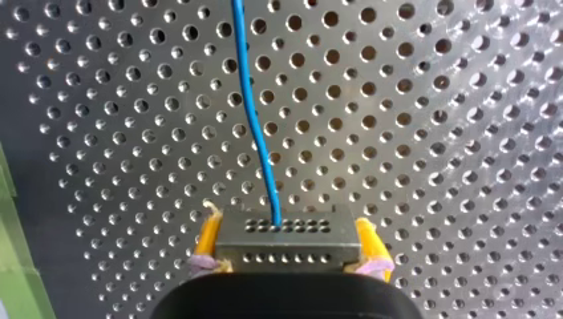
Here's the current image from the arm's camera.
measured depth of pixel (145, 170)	10.6 inches
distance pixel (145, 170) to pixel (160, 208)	1.1 inches
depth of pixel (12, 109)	10.3 inches
